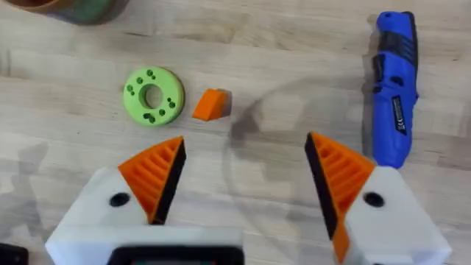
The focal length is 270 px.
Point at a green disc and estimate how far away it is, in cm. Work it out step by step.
Location: (148, 76)
Opposite edges: (124, 96), (184, 96)
Apparent span = 184 - 124 = 60 px
Actual span ≈ 9.1 cm
Depth = focal length * actual span / apparent span = 270 * 9.1 / 60 = 41.0 cm
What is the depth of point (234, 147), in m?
0.411
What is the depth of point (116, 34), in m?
0.420
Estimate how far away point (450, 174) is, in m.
0.379
